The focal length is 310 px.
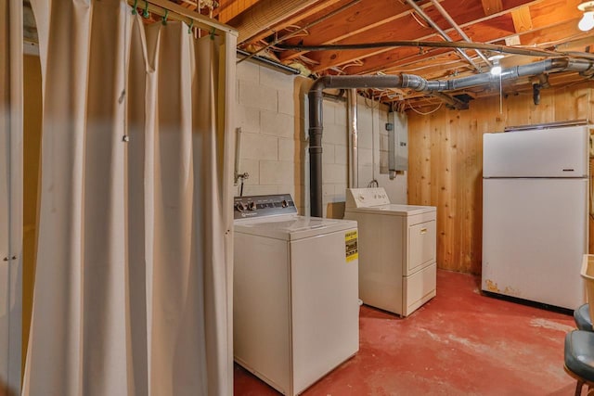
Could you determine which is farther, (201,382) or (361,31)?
(361,31)

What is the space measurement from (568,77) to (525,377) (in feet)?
9.22

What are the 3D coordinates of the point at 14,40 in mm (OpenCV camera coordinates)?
(-859, -479, 943)

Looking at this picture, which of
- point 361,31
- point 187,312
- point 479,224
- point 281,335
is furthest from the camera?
point 479,224

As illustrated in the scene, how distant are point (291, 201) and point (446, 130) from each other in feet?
8.31

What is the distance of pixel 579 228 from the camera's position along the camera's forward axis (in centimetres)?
264

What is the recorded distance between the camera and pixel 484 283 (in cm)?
318

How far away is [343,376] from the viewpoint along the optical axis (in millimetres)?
1951

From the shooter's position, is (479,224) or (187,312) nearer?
(187,312)

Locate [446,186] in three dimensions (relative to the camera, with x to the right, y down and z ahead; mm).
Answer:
(1939, -144, 4016)

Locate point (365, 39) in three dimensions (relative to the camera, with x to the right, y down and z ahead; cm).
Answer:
(55, -128, 250)

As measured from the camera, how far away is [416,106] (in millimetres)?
4148

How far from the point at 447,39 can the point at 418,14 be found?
350 mm

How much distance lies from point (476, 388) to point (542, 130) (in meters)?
2.32

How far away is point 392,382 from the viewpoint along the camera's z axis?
1.87 meters

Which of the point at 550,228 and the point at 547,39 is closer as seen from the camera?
the point at 547,39

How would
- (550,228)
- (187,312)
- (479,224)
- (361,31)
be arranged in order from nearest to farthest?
(187,312) < (361,31) < (550,228) < (479,224)

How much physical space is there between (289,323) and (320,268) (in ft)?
1.17

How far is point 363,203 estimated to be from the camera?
3.07 m

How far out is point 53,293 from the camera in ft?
3.48

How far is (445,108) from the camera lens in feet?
12.9

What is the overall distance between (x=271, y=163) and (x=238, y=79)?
73 centimetres

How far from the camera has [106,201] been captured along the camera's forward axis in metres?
1.16
